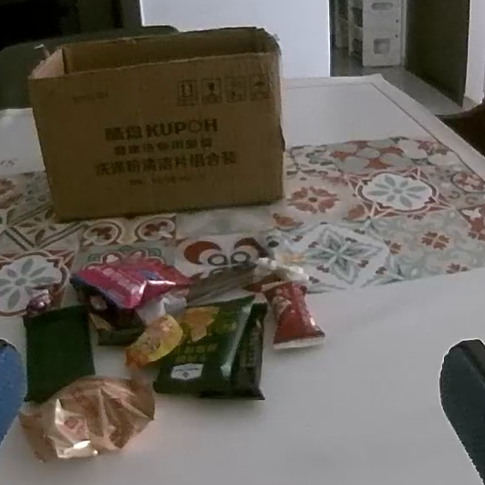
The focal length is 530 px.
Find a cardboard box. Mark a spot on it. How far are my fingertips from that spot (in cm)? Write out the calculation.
Where the fingertips would meet: at (236, 333), depth ≈ 12.9 cm
Cardboard box: at (169, 121), depth ≈ 47.6 cm
Ahead = object depth - fingertip depth = 47.6 - 12.9 = 34.7 cm
Right of the fingertips ≈ -5.8 cm
Down from the fingertips ≈ -9.7 cm
Straight-line distance = √(ahead² + right² + down²) = √(34.7² + (-5.8)² + (-9.7)²) = 36.5 cm
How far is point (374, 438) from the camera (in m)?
0.272
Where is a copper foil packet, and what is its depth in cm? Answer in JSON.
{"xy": [92, 415], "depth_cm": 26.5}
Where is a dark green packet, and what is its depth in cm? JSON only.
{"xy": [202, 361], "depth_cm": 31.2}
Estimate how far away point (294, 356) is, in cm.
33.8
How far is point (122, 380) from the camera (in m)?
0.302
